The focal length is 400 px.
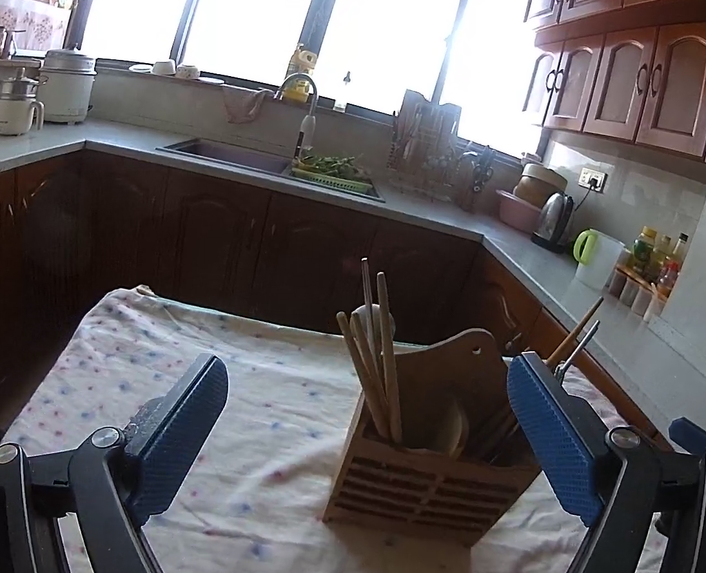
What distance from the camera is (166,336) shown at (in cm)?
46.2

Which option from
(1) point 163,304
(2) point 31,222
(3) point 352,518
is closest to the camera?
(3) point 352,518

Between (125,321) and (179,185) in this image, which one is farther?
(179,185)

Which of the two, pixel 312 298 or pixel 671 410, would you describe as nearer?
pixel 671 410

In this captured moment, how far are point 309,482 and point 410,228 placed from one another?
1.043m

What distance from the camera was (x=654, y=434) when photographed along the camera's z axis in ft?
1.582

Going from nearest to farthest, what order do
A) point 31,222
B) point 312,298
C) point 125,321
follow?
point 125,321, point 31,222, point 312,298

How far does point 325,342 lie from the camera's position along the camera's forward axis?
544 millimetres

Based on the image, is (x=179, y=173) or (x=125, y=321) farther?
(x=179, y=173)

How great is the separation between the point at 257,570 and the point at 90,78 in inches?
71.33

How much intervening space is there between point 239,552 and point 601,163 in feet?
5.960

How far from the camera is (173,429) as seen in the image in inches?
3.37

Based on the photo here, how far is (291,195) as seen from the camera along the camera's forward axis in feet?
3.998

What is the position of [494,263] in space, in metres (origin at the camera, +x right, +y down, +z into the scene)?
(0.443, -0.066, 1.196)

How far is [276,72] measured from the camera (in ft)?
5.620

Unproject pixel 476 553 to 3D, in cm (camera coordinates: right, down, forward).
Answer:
(11.0, 25.0, 29.5)

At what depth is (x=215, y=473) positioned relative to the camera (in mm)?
315

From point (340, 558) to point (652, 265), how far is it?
1291 mm

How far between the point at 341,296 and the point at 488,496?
3.698 ft

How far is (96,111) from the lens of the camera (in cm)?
152.7

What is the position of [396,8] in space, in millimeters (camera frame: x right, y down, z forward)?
(207, -1361, 1604)

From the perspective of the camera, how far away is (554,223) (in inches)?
53.64

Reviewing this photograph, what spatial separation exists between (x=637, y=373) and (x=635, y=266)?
672mm
